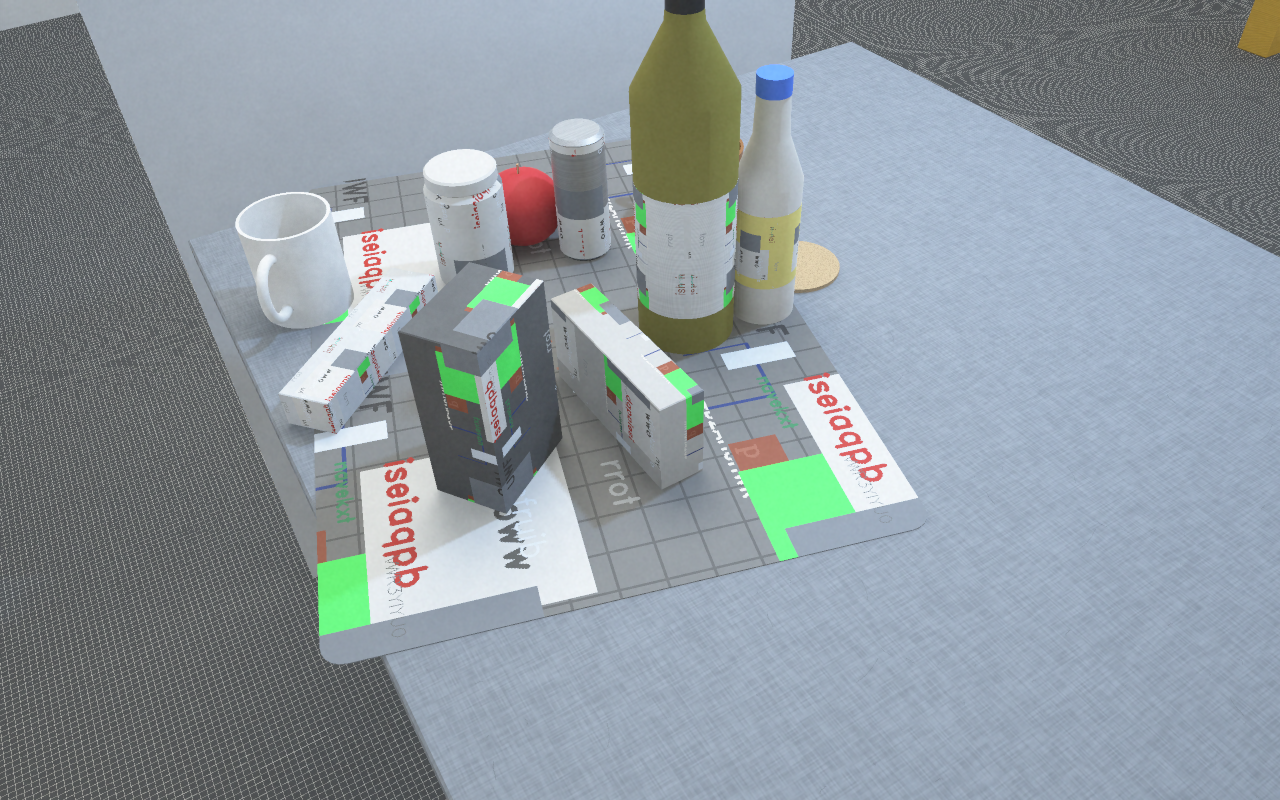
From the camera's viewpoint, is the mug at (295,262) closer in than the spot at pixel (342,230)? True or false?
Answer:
True
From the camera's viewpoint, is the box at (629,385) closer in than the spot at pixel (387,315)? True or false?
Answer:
True
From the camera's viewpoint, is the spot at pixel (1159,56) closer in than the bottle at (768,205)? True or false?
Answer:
False
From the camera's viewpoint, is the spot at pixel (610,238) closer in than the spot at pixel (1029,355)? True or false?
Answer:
False
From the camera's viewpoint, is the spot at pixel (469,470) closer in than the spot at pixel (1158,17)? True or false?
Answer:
True
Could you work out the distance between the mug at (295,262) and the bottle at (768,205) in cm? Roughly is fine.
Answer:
Roughly 43 cm
